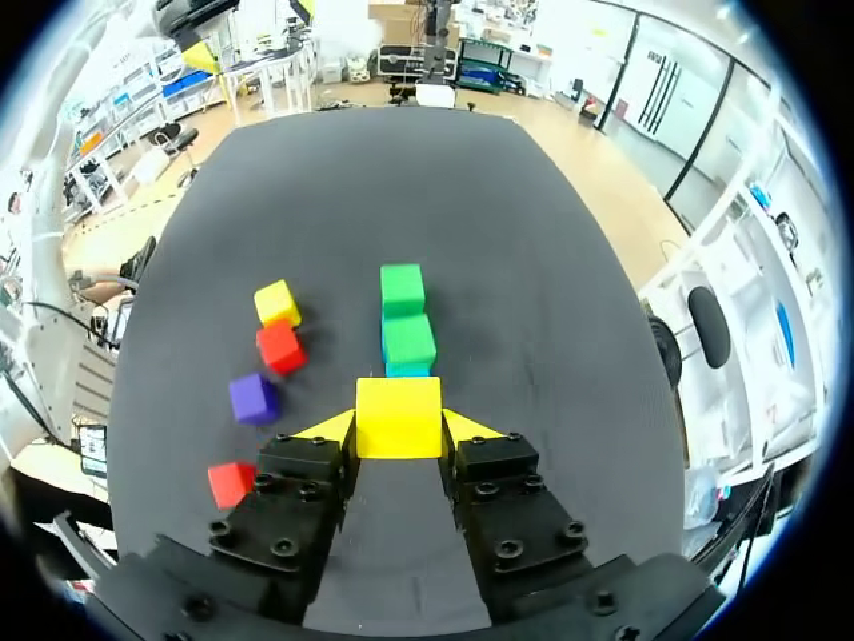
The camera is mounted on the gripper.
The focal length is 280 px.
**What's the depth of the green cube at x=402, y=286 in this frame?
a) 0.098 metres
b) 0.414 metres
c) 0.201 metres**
c

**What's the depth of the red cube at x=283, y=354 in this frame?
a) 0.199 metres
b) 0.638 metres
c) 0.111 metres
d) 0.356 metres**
a

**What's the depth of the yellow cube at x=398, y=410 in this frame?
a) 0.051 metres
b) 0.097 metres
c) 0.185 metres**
b

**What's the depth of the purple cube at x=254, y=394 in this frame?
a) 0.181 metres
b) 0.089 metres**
a

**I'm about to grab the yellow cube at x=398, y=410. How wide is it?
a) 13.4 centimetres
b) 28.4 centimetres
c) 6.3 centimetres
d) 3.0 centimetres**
d

